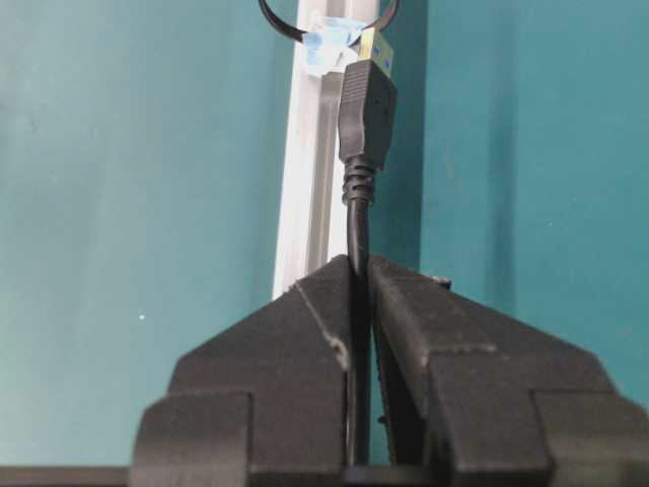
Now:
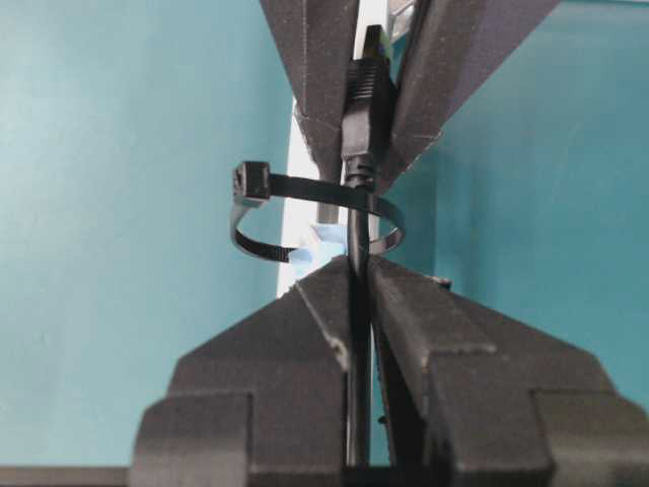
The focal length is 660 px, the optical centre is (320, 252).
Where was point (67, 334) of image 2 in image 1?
[112, 130]
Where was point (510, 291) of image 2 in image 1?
[489, 96]
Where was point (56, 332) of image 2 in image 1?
[103, 128]
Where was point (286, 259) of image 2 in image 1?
[300, 38]
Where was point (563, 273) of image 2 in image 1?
[535, 81]
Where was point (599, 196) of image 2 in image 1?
[567, 20]
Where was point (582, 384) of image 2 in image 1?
on the gripper
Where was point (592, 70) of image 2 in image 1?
out of view
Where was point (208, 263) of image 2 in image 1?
[232, 73]
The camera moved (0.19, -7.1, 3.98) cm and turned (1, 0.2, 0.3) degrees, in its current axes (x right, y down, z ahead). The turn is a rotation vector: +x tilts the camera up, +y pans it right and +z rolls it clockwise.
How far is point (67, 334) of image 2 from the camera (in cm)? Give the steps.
In image 1: (112, 130)
Lens distortion: small
Without the rotation = (112, 130) rotated by (-1, -0.2, -0.3) degrees = (109, 143)
Disparity in y = 143 − 334 = -191 px
Pixels from centre = 143 − 252 = -109 px
Depth = (focal length × move down − pixels from centre × move ahead) / disparity = (660 × (-7.1) − (-109) × 3.98) / (-191) = (-4686 − (-433.82)) / (-191) = -4252.18 / (-191) = 22.3 cm
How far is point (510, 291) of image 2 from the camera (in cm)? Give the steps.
In image 1: (489, 96)
Lens distortion: small
Without the rotation = (489, 96) rotated by (-1, -0.2, -0.3) degrees = (485, 107)
Disparity in y = 107 − 291 = -184 px
Pixels from centre = 107 − 252 = -145 px
Depth = (focal length × move down − pixels from centre × move ahead) / disparity = (660 × (-7.1) − (-145) × 3.98) / (-184) = (-4686 − (-577.1)) / (-184) = -4108.9 / (-184) = 22.3 cm
